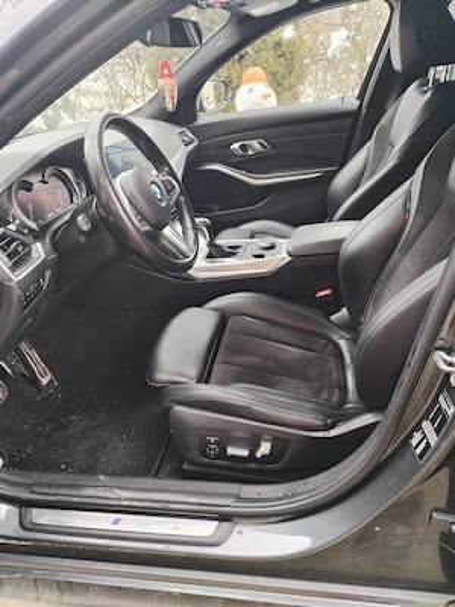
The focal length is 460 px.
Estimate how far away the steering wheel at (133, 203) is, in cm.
99.3
